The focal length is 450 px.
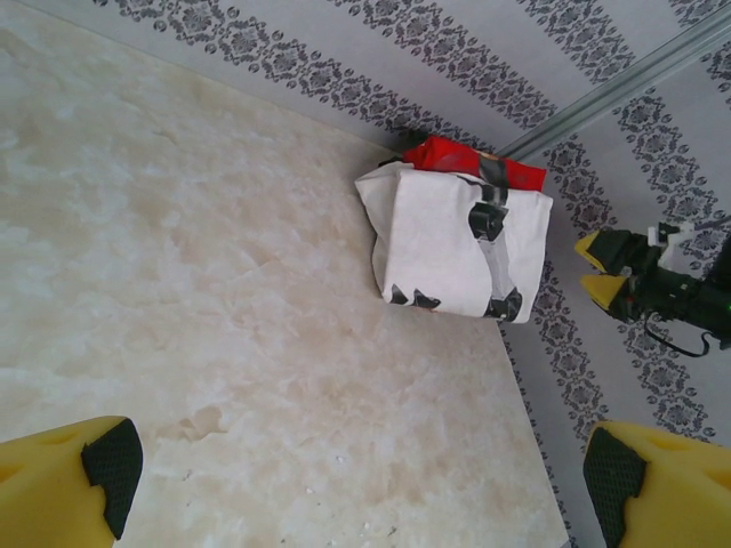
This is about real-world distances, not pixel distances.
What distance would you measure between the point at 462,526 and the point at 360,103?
611 millimetres

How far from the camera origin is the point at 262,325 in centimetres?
48.1

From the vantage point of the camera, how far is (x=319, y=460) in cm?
46.4

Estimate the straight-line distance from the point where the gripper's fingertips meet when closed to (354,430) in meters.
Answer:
0.440

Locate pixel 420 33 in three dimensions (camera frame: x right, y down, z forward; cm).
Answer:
(8.3, -32.3, 59.1)

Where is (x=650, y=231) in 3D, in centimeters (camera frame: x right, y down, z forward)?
(39.4, -6.3, 60.0)

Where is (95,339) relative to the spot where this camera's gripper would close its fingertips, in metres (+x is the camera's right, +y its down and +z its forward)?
(-0.216, 0.017, 0.272)

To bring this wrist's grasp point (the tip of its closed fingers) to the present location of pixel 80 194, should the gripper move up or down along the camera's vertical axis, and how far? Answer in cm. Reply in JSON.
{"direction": "up", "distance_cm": 11.0}

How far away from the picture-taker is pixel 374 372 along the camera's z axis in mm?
567

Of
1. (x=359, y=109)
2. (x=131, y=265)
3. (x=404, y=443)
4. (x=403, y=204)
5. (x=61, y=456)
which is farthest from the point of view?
(x=359, y=109)

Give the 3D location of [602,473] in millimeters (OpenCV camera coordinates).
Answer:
(49, 39, 89)

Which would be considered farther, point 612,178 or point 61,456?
point 612,178

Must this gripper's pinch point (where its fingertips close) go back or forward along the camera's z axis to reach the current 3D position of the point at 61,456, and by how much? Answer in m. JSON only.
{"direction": "back", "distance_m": 0.021}

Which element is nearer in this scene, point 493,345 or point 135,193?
point 135,193

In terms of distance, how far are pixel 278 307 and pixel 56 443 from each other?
1.406 ft

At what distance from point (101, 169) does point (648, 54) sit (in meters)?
0.824

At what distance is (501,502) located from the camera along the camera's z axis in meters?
0.638

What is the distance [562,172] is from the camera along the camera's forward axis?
2.772ft

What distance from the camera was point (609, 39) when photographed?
0.677 m

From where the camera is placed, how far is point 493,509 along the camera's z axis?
62.0 cm

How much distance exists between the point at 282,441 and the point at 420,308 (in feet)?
1.049

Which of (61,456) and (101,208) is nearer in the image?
(61,456)

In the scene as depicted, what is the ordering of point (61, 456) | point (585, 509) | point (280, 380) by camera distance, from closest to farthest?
1. point (61, 456)
2. point (280, 380)
3. point (585, 509)

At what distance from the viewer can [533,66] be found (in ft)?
2.287

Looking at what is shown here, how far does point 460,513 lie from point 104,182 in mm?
564

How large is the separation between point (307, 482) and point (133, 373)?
19.8 cm

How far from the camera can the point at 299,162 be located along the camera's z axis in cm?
63.0
